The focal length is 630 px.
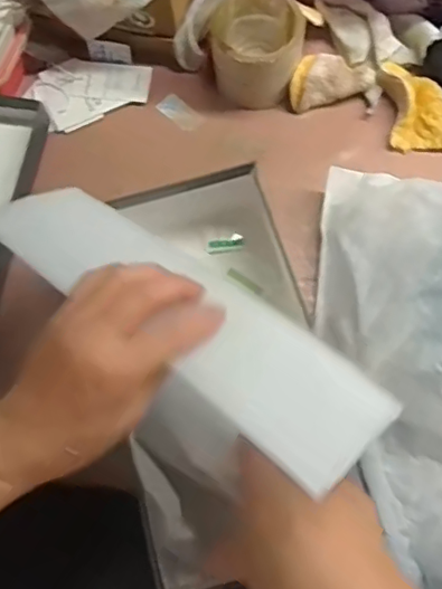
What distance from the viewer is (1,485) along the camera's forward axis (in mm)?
358

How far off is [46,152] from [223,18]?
0.725 ft

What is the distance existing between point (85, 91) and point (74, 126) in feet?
0.133

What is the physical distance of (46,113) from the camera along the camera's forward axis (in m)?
0.617

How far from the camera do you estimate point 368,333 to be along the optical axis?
1.677 feet

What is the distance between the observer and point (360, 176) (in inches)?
22.41

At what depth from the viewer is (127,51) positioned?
2.109ft

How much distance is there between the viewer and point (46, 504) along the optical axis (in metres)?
0.508

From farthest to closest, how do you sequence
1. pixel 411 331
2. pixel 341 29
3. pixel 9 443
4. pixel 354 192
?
pixel 341 29
pixel 354 192
pixel 411 331
pixel 9 443

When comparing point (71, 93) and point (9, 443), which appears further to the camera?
point (71, 93)

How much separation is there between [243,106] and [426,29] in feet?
0.643

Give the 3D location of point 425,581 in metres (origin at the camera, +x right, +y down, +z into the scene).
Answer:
(0.158, 0.219, 0.511)

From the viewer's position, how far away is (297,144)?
0.620 m

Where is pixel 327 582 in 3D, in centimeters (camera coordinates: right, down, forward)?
(5.6, 14.9, 34.9)

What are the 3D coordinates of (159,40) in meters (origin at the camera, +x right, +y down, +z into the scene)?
(-0.063, -0.262, 0.624)

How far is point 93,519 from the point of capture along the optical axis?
0.516 m

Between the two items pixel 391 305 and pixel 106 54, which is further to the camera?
pixel 106 54

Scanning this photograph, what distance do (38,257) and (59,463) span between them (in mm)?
177

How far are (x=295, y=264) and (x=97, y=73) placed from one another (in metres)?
0.289

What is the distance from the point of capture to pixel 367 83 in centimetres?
61.0

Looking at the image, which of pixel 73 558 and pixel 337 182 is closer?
pixel 73 558

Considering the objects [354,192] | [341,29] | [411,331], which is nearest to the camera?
[411,331]

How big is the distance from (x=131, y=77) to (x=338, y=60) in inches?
8.44
